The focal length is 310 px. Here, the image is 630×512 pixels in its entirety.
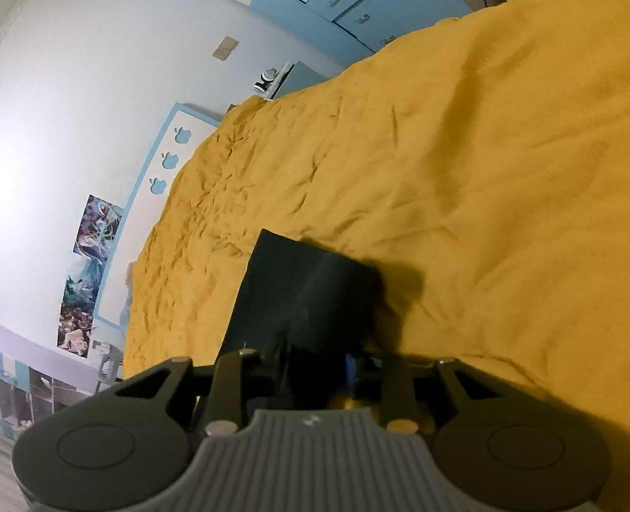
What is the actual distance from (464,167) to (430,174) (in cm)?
2.1

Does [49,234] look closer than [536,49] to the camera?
No

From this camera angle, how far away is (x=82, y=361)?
6.072 ft

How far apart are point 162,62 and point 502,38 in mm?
2009

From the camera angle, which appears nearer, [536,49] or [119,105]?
[536,49]

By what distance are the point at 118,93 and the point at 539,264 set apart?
2.118 metres

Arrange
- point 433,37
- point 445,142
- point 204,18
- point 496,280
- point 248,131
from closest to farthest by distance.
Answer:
point 496,280, point 445,142, point 433,37, point 248,131, point 204,18

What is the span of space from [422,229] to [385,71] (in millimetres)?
199

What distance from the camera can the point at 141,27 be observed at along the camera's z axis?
131.6 centimetres

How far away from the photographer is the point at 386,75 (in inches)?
9.86

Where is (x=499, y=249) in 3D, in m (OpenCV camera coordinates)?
(0.073, -0.003, 0.107)

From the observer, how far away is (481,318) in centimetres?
10.3

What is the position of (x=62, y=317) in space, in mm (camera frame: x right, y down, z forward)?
(-1889, 444, 1701)

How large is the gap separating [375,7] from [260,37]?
2.877ft

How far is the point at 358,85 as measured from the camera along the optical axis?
11.84 inches

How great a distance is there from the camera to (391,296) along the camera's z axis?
0.489ft

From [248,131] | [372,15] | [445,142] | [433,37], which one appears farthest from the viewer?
[372,15]

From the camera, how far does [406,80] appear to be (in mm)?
217

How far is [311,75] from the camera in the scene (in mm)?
1430

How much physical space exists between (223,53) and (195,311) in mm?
1771

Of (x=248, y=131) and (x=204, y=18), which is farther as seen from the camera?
(x=204, y=18)

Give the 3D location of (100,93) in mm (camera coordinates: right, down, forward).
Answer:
(-1328, -1026, 1378)

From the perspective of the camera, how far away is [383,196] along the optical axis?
0.619 ft
